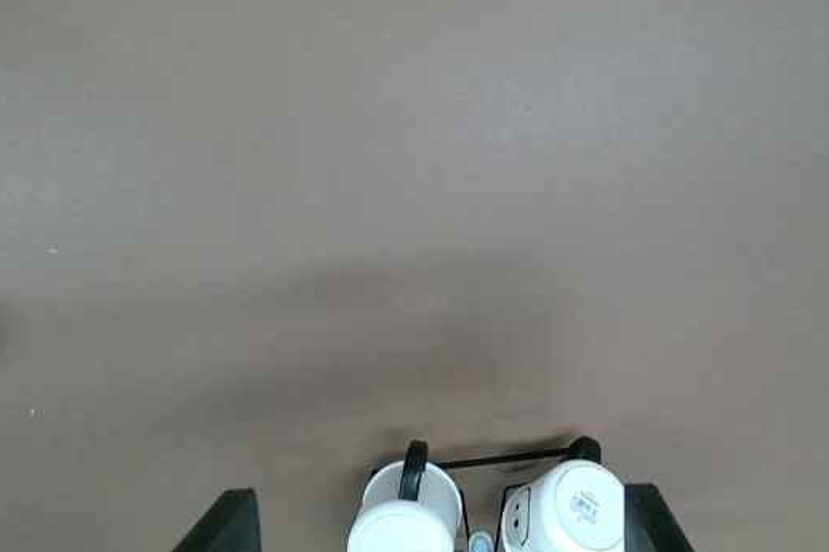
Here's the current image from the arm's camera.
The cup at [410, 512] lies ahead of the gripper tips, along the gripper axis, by 31.7 centimeters.
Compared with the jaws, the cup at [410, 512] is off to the left.
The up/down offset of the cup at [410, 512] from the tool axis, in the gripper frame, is 17.3 centimeters down.
